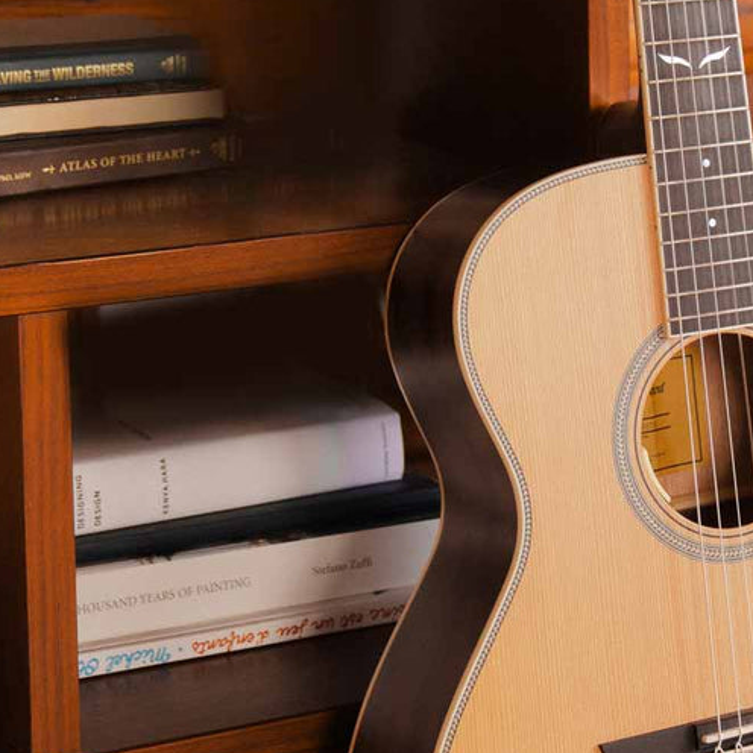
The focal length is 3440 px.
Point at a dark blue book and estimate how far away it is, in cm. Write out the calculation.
Pixel: (269, 521)
Opposite edges: (78, 548), (437, 494)
Size in the image = √((437 − 78)² + (548 − 494)²) = 363 px
Actual size ≈ 19.0 cm
Depth = focal length × actual size ÷ size in the image = 3440 × 19.0 ÷ 363 = 180.1 cm
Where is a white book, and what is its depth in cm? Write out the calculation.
Pixel: (246, 579)
Opposite edges: (78, 611), (428, 547)
Size in the image = √((428 − 78)² + (611 − 547)²) = 356 px
Actual size ≈ 18.4 cm
Depth = focal length × actual size ÷ size in the image = 3440 × 18.4 ÷ 356 = 177.8 cm
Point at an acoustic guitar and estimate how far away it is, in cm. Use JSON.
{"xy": [682, 469], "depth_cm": 178.0}
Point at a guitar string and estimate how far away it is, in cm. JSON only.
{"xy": [683, 360], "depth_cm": 177.3}
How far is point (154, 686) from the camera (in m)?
1.742
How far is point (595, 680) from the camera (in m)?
1.639
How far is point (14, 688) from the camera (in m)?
1.675
